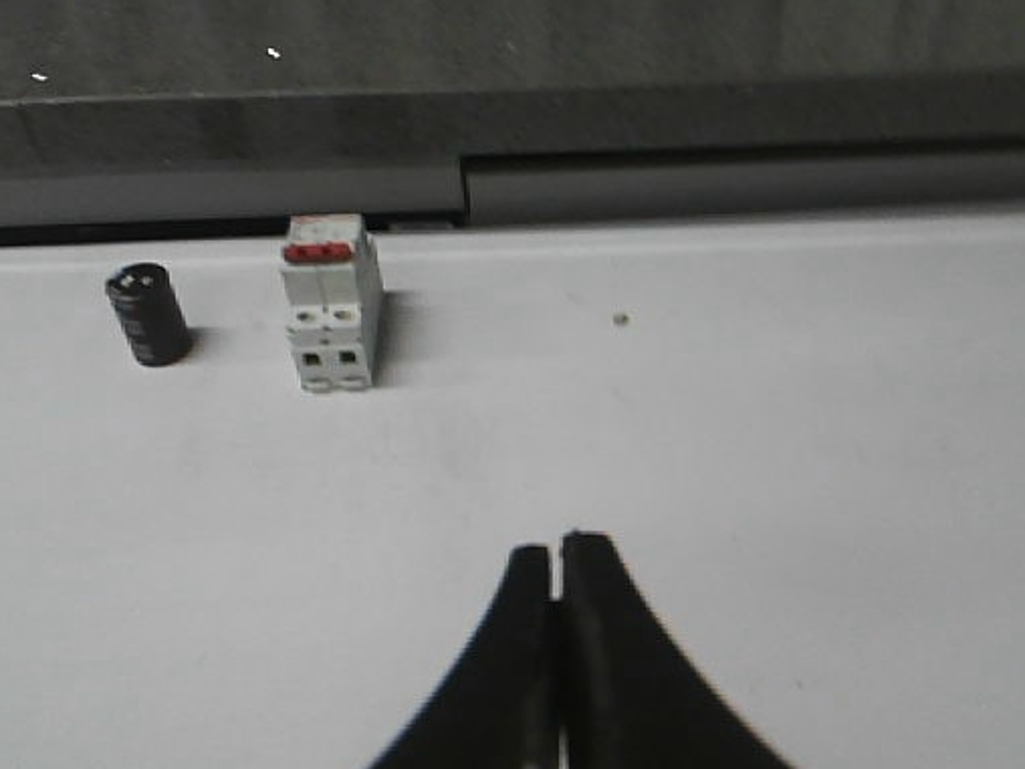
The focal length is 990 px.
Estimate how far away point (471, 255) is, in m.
0.58
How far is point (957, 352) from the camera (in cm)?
50.9
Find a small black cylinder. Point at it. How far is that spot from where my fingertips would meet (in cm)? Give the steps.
Where the fingertips would meet: pixel (577, 618), depth ≈ 11.7 cm
Small black cylinder: pixel (140, 289), depth ≈ 48.8 cm
Ahead = object depth − fingertip depth = 48.8 − 11.7 = 37.1 cm
Right of the fingertips ≈ -20.4 cm
Down from the fingertips ≈ -5.9 cm
Total distance = √(ahead² + right² + down²) = √(37.1² + (-20.4)² + (-5.9)²) = 42.7 cm
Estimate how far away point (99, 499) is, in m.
0.45
